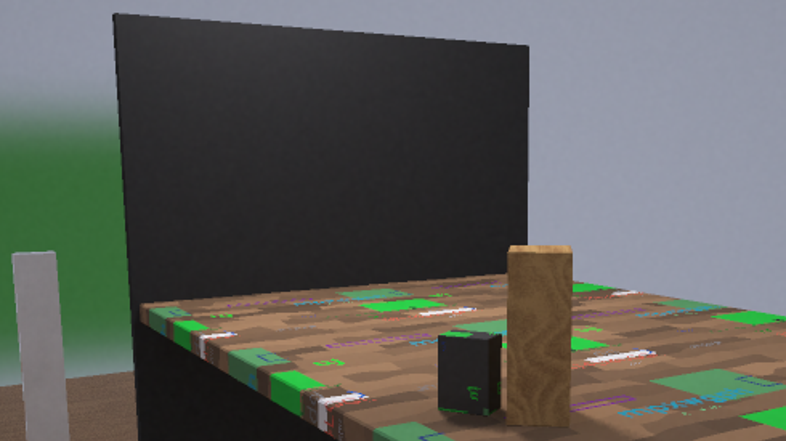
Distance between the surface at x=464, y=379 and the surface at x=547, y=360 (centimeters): 8.4
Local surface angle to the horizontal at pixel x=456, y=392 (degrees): 90
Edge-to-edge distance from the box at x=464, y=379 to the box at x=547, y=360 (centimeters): 0.7
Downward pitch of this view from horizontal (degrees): 4
